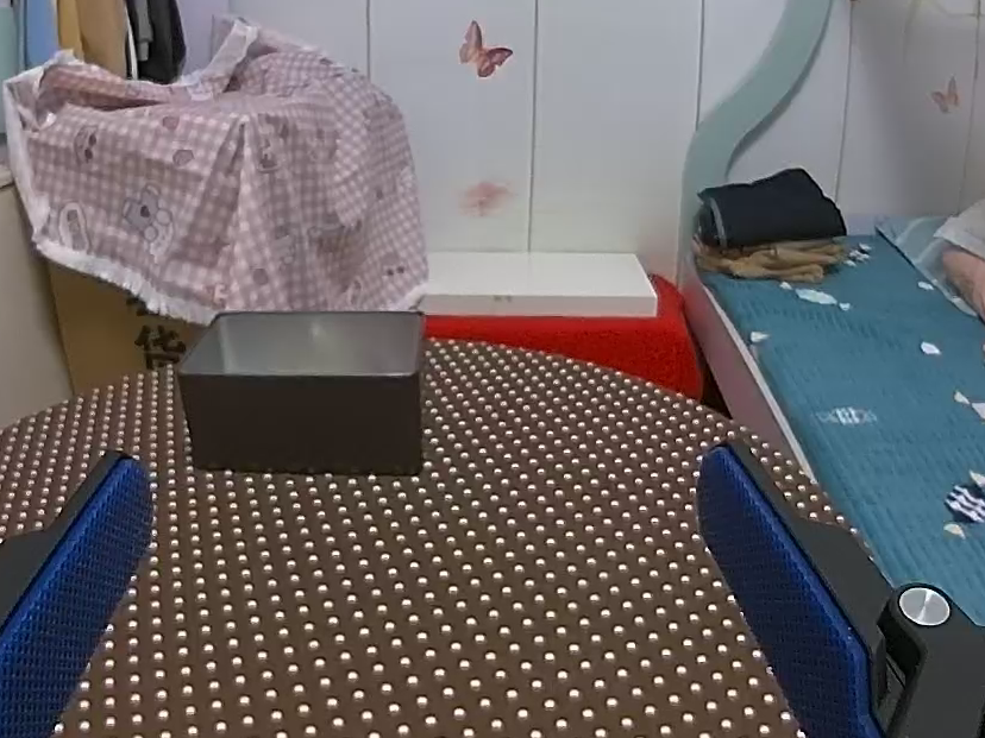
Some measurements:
(1) Tapping the pink checked cloth at pixel (261, 180) on its right edge sends it which way, toward the centre or away from the centre of the image?
a. toward the centre b. away from the centre
Solution: b. away from the centre
(2) Which direction, right or left, would a camera pan that heads away from the dark grey box at pixel (281, 389)?
a. left b. right
Solution: b. right
